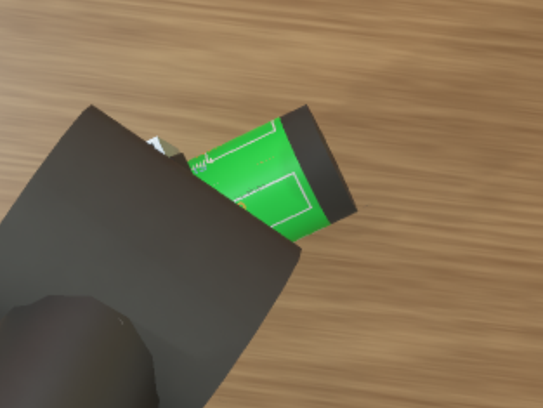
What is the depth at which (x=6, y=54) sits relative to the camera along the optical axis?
39.92 inches

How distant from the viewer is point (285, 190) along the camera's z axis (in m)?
0.901

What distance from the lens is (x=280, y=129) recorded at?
0.911 metres

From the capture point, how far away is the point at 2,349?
0.632 metres

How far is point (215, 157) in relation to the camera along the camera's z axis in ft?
3.004

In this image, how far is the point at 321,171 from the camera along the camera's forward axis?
89.9 centimetres

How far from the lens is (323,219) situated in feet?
3.000

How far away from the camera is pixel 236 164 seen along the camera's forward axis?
0.907 m

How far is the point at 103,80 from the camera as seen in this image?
1.017 metres
